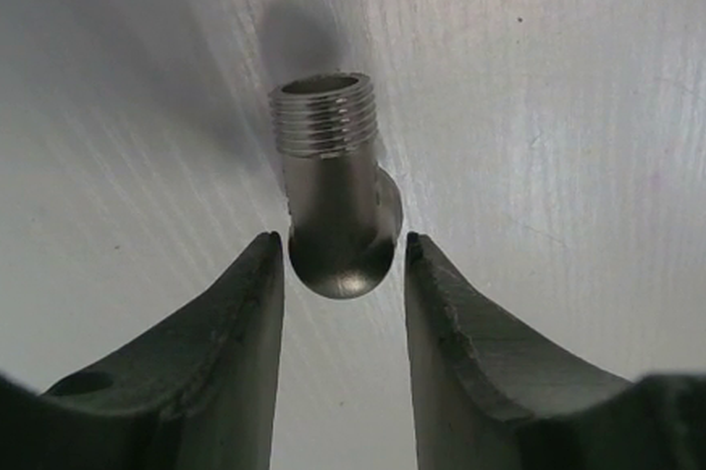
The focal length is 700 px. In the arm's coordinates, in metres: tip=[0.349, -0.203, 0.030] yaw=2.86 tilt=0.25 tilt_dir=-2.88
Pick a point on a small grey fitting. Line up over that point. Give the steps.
Small grey fitting: pixel (340, 189)
Spot straight below the gripper: (343, 246)
Gap right in the picture ≈ -0.001 m
Gap up in the picture ≈ 0.021 m
Picture right, in the arm's axes = (cos(yaw), sin(yaw)) = (cos(2.86), sin(2.86)) = (-0.961, 0.278)
Picture up, in the arm's axes = (-sin(yaw), cos(yaw)) = (-0.278, -0.961)
Move = gap right · picture right + gap up · picture up = -0.001 · (-0.961, 0.278) + 0.021 · (-0.278, -0.961) = (-0.005, -0.020) m
New position = tip + move = (0.349, -0.203) + (-0.005, -0.020) = (0.344, -0.223) m
Distance to move = √((-0.005)² + (-0.020)²) = 0.021 m
Lined up already (within 0.02 m)? 0.021 ≥ 0.02, so no
